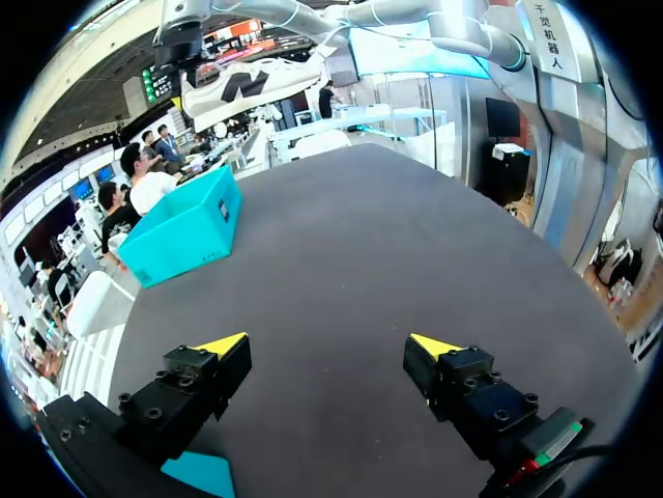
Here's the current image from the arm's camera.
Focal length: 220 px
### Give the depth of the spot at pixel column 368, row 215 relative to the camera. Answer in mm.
Roughly 479 millimetres from the viewpoint.

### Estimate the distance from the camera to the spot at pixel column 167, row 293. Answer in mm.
409 millimetres or so.

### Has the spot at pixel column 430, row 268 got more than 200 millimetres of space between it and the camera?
yes

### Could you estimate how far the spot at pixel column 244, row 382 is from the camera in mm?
Depth: 236 millimetres.

